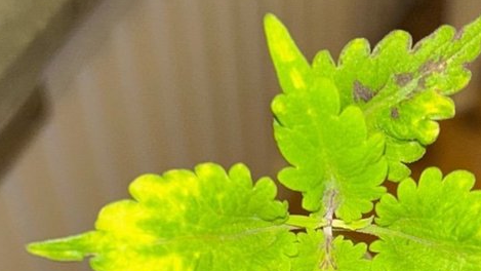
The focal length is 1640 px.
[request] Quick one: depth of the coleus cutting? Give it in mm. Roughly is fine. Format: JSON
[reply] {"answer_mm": 393}
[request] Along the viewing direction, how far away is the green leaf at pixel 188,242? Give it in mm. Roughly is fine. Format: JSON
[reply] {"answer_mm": 379}
